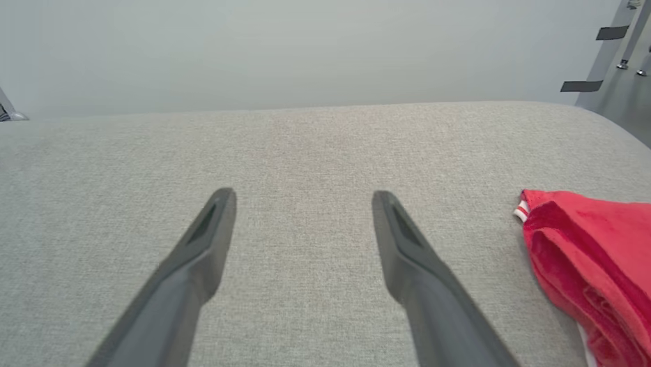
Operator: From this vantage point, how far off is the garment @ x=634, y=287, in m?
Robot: around 0.185 m
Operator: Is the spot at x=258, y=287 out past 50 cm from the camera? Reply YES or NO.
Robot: NO
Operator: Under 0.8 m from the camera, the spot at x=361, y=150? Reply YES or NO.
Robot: YES
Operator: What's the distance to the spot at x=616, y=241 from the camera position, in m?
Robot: around 0.216 m
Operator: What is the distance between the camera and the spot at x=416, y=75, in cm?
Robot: around 62.5 cm
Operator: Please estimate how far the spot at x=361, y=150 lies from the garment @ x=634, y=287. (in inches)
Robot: around 8.9 in
